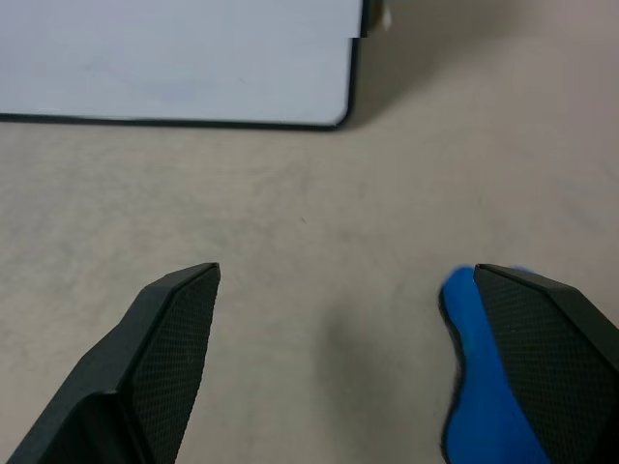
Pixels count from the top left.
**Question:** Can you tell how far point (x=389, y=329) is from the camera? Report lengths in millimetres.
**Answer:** 149

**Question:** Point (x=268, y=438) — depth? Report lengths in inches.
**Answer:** 5.1

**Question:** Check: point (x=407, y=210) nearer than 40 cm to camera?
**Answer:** Yes

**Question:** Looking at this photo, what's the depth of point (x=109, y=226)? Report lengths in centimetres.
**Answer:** 17.5

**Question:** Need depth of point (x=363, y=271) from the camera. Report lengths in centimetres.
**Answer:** 16.2

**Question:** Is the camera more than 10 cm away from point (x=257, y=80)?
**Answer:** Yes

